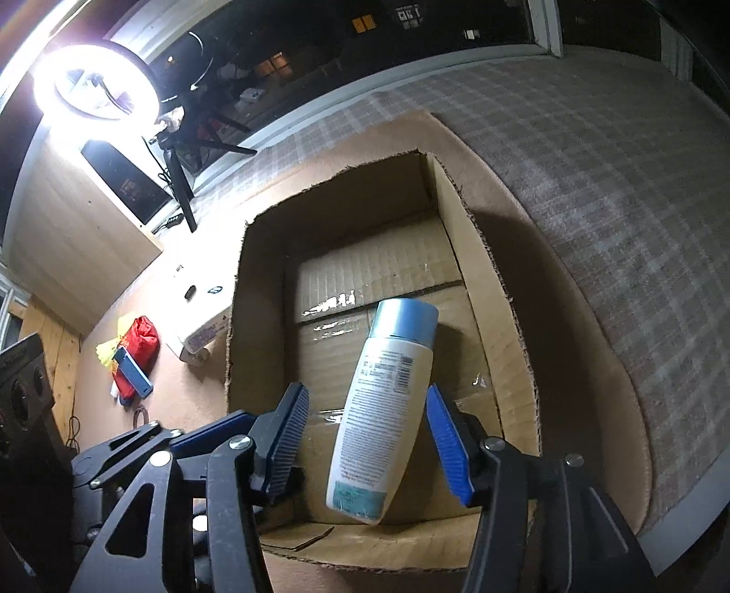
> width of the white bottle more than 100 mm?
No.
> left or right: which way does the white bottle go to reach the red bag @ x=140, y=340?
Left.
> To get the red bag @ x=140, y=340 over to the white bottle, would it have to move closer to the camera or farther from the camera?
Closer.
